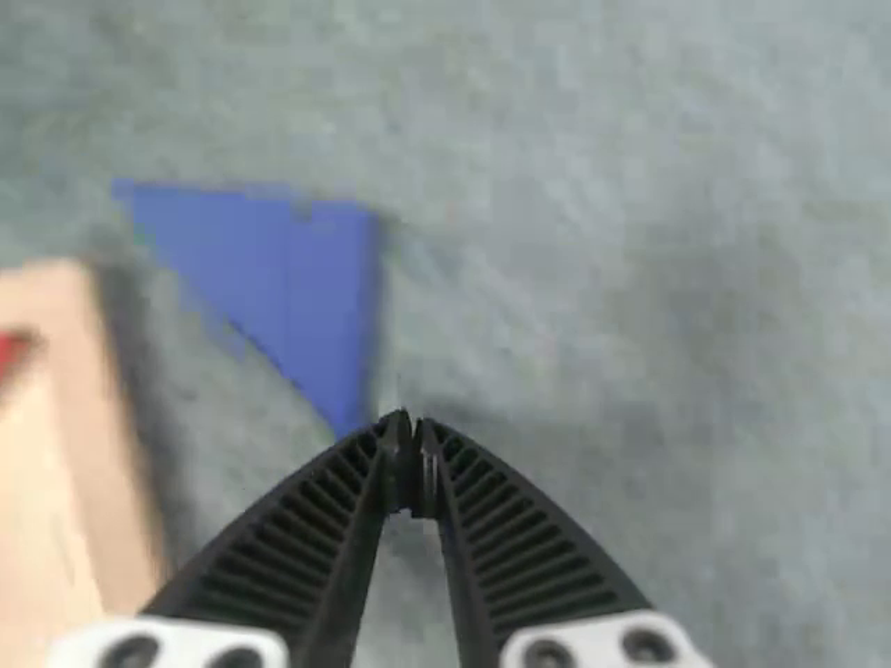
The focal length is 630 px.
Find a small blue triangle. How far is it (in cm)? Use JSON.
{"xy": [286, 270], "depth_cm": 13.1}
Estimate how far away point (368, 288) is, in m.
0.134
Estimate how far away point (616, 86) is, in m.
0.149
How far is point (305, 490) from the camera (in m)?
0.102
